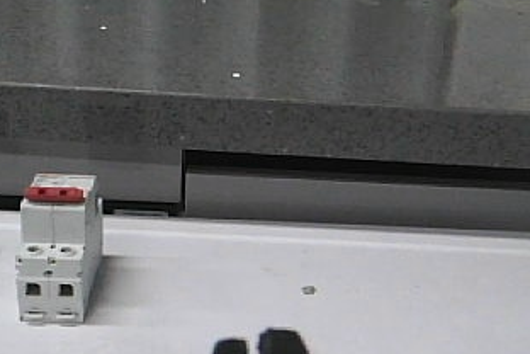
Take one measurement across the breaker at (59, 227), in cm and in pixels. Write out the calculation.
Actual size ≈ 8.4 cm
Edge pixels: (59, 174), (59, 322)
Apparent size = 322 − 174 = 148 px
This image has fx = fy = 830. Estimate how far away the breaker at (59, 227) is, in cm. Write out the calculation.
Depth = focal length × actual size ÷ apparent size = 830 × 8.4 ÷ 148 = 47.1 cm
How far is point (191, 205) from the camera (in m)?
0.600
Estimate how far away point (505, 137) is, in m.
0.556
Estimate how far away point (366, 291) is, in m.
0.518
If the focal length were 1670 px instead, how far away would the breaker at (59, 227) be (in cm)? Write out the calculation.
Depth = focal length × actual size ÷ apparent size = 1670 × 8.4 ÷ 148 = 94.8 cm
